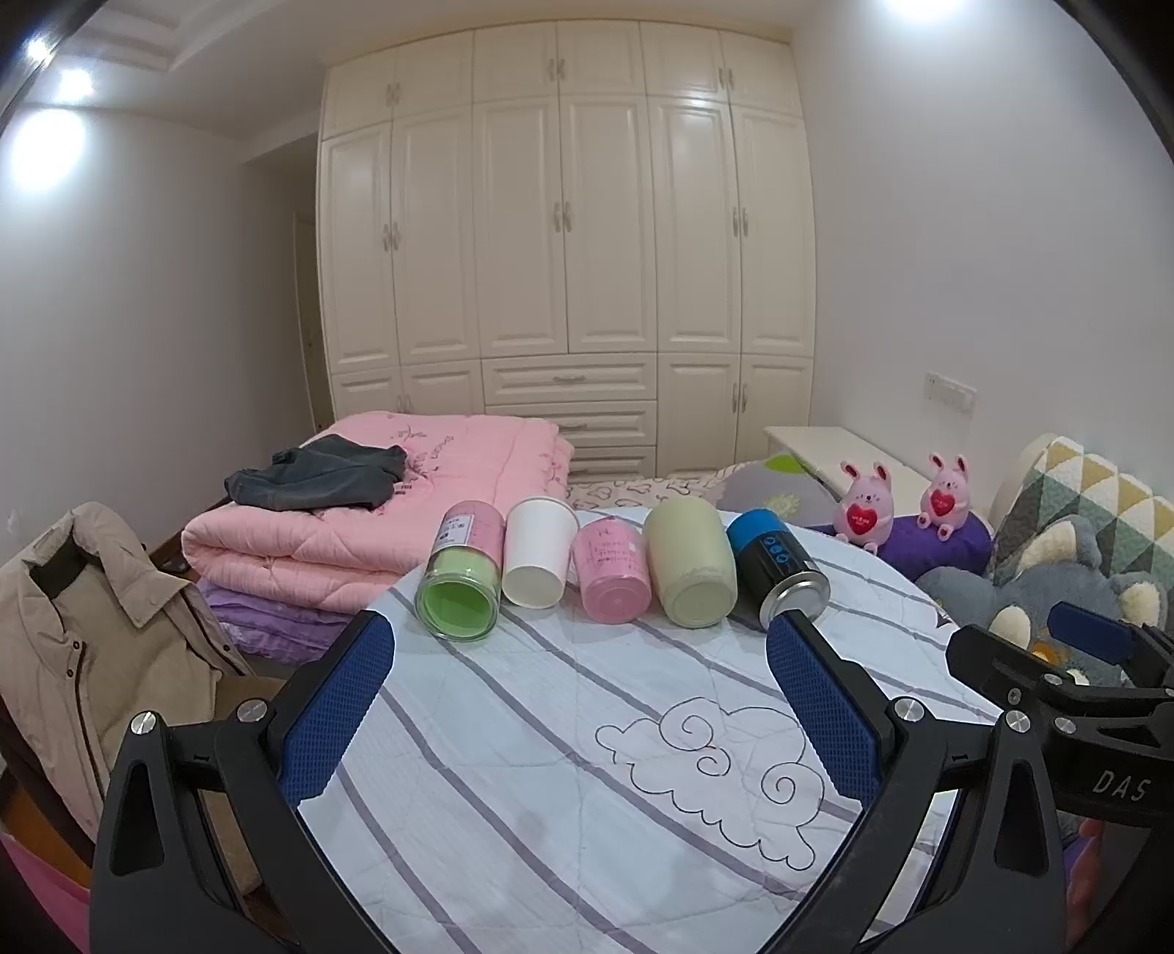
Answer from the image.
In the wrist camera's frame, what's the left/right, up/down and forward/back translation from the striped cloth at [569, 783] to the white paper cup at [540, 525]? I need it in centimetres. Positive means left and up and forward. [2.8, 13.7, 17.8]
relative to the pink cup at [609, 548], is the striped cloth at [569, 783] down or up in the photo down
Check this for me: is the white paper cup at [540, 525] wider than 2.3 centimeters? yes
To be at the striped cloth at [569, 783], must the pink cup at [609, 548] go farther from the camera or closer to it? closer
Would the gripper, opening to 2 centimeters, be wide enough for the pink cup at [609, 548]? no
